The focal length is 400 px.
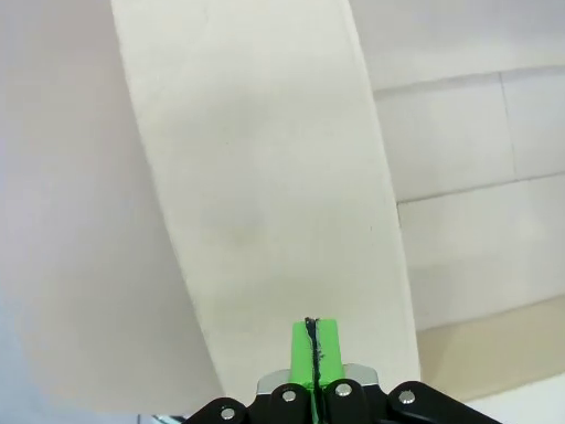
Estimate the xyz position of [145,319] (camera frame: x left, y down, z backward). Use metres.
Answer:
(0.144, 0.111, -0.391)

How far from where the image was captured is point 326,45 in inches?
8.24

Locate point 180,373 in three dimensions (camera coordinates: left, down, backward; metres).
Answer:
(0.112, 0.175, -0.400)

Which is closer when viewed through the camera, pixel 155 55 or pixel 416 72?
pixel 155 55

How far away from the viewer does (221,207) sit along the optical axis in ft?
0.66

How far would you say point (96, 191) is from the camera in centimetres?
36.7

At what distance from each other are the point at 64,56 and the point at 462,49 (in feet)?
1.23

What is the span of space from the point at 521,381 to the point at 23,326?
1.789ft

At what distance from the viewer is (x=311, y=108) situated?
210mm

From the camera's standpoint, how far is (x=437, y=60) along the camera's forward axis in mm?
298

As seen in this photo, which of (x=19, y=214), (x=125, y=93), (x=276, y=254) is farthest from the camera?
(x=19, y=214)

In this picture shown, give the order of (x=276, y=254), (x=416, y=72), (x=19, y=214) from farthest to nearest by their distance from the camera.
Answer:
(x=19, y=214) > (x=416, y=72) > (x=276, y=254)

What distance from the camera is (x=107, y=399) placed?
0.43 m

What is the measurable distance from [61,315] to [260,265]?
33.0cm

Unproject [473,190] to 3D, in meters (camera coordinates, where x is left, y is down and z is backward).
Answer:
(-0.166, -0.020, -0.319)

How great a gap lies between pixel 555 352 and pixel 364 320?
18.3cm

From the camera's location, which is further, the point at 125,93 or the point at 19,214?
the point at 19,214

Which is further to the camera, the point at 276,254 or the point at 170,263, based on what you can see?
the point at 170,263

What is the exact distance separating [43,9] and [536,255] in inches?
21.93

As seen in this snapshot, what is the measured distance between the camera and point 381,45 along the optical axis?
11.90 inches

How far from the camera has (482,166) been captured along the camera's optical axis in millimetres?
315

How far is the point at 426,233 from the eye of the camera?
333mm

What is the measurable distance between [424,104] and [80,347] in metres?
0.45
